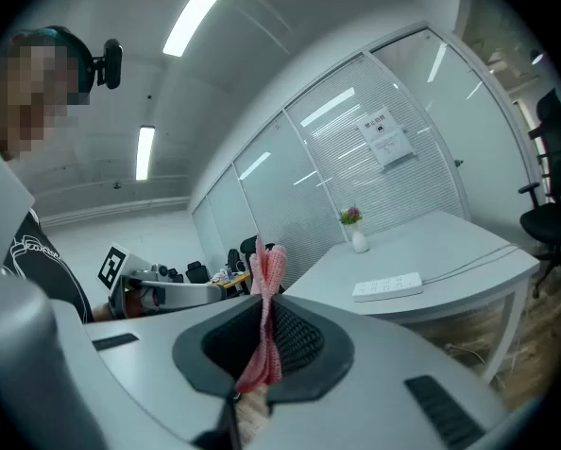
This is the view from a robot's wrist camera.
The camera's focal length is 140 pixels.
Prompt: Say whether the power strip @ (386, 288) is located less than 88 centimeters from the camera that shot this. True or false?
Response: true

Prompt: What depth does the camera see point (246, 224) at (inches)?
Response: 89.8 inches

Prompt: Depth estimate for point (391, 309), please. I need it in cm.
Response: 32.1 centimeters

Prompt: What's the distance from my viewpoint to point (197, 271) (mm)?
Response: 3252 millimeters

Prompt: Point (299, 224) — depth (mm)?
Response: 1714 millimeters

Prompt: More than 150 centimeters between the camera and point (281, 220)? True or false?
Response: true

